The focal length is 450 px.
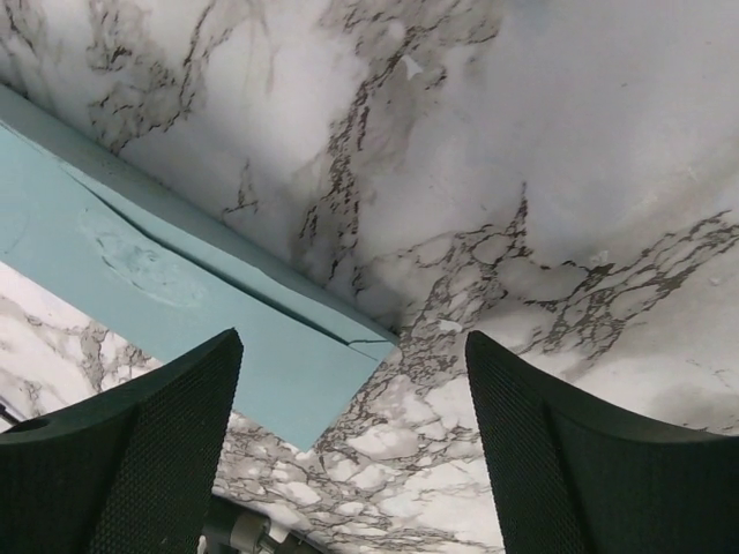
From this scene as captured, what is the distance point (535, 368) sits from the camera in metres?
0.107

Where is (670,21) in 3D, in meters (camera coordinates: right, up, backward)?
(0.063, 0.056, -0.096)

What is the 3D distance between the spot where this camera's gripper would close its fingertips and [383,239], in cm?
3.5

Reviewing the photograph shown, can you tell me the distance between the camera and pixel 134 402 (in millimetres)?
86

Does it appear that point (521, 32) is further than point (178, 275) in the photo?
No

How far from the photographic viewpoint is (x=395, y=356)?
0.592 feet

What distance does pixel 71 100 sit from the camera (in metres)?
0.165

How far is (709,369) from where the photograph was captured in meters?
0.137

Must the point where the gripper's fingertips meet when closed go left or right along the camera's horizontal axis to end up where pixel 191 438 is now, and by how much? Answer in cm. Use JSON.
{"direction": "left", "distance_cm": 3.6}

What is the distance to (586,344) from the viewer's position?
147 millimetres

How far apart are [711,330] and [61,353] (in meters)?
0.333

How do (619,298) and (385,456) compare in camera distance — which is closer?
(619,298)

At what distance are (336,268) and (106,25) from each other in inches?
4.23

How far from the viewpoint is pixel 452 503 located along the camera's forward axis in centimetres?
22.5

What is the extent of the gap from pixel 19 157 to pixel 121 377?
0.452 feet

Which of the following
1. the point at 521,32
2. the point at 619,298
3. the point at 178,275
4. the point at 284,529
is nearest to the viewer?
the point at 521,32

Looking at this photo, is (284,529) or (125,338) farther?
(284,529)

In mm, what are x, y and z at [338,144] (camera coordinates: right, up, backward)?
(-11, 42, -138)

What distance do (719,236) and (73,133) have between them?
0.216 meters

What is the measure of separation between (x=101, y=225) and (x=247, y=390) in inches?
4.03

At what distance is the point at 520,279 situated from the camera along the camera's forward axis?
5.61 inches

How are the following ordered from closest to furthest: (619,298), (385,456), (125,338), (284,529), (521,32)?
(521,32) → (619,298) → (385,456) → (125,338) → (284,529)

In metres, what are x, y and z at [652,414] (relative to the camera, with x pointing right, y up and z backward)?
(0.096, -0.045, -0.154)

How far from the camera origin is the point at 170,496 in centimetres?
9.5

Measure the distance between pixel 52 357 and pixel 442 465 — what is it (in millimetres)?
255

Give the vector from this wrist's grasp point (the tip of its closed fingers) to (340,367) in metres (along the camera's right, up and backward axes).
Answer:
(-0.007, -0.017, -0.042)

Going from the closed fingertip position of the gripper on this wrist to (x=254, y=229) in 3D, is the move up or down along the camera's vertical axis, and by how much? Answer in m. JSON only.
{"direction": "up", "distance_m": 0.039}
